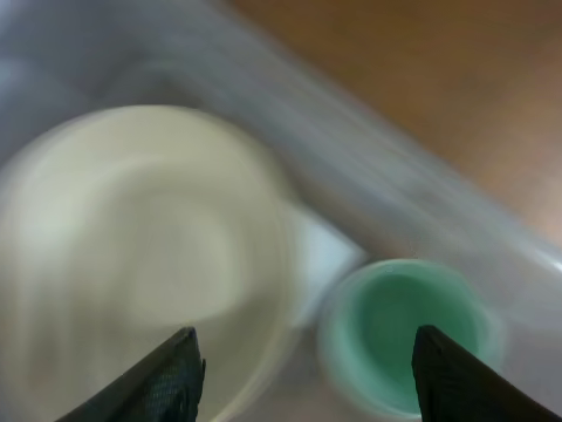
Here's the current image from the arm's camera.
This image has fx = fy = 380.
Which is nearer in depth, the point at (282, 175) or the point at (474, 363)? From the camera's viewpoint, the closer of the point at (282, 175) and the point at (474, 363) is the point at (474, 363).
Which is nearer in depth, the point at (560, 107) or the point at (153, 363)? From the camera's viewpoint, the closer of the point at (560, 107) and the point at (153, 363) is the point at (153, 363).
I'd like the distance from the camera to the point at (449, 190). The distance between the lens and the point at (449, 190) is 28.4 cm.
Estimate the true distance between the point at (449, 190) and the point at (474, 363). A straight line from the point at (449, 190) to the point at (474, 363) would be 23.9 cm long.
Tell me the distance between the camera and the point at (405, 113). The estimated depth of the point at (405, 113) from the camera is 30.1 cm.
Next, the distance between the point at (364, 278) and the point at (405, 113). From the point at (364, 278) to the point at (405, 113) it is 13.6 cm.
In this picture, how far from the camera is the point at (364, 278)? From the lens, the point at (364, 278) is about 28.3 cm away.
